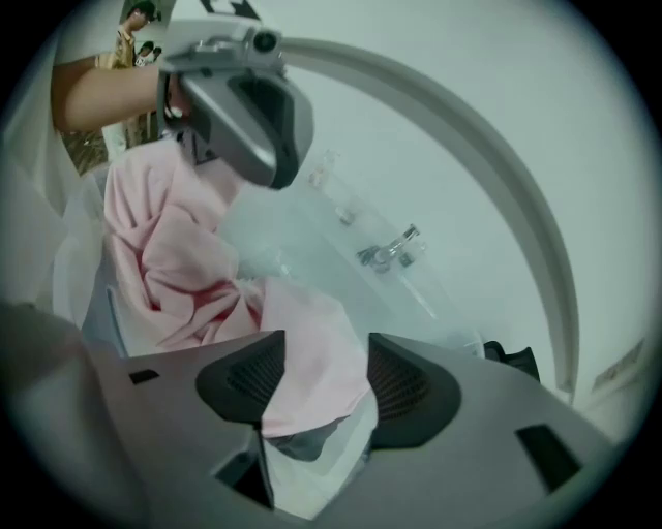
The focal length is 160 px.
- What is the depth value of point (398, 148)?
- ~0.593 metres
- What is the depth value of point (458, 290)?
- ~0.680 metres
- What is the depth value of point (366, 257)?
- ~0.706 metres
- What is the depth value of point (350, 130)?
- ~0.666 metres
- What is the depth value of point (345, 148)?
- ~0.721 metres
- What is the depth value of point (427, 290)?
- ~0.746 metres
